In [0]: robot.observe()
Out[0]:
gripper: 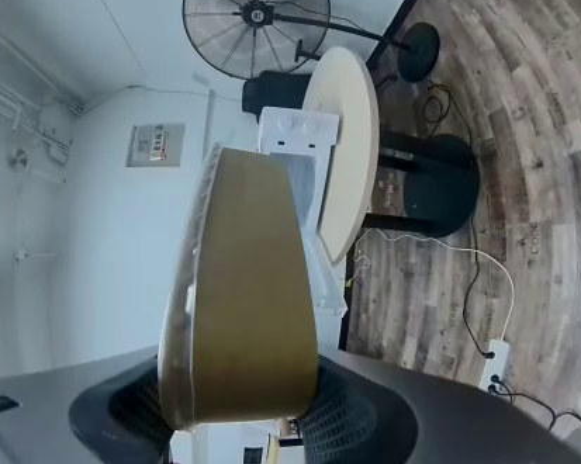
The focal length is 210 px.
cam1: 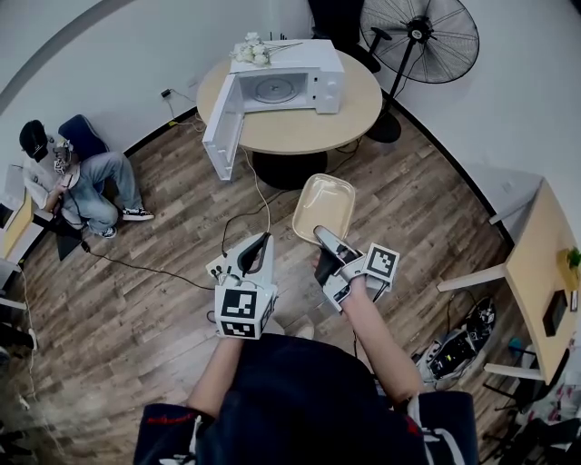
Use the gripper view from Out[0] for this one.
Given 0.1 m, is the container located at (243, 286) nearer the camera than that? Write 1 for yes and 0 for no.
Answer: 1
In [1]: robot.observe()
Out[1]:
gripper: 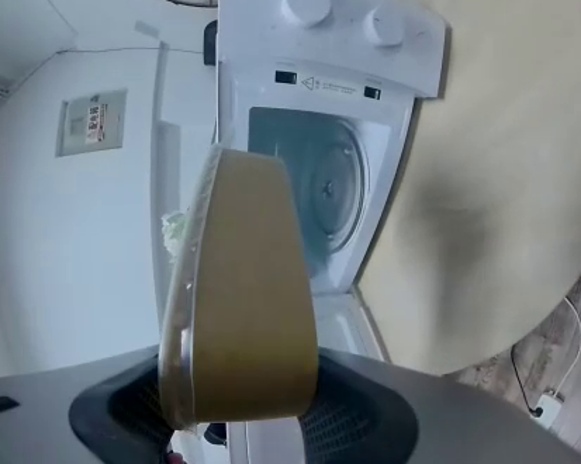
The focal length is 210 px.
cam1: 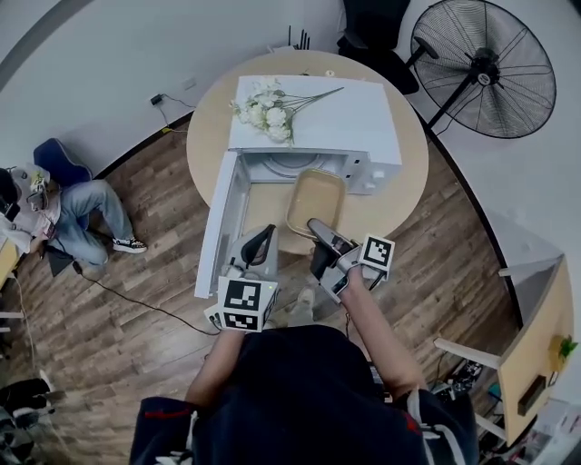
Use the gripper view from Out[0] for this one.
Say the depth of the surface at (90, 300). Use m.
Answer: The surface at (90, 300) sits 1.33 m from the camera.
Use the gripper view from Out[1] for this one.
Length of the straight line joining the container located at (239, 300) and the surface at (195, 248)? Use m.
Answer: A straight line from the container located at (239, 300) to the surface at (195, 248) would be 0.03 m long.
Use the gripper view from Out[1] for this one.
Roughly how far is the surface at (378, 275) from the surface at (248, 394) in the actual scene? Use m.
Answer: Going straight from the surface at (378, 275) to the surface at (248, 394) covers 0.34 m.
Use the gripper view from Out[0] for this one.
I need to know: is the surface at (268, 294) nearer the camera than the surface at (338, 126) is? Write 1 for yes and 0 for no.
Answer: 1
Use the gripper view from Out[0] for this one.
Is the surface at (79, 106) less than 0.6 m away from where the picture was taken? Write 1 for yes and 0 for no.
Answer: 0
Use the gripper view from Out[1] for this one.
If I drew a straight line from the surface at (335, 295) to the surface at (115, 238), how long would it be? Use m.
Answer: The actual distance between the surface at (335, 295) and the surface at (115, 238) is close to 1.31 m.
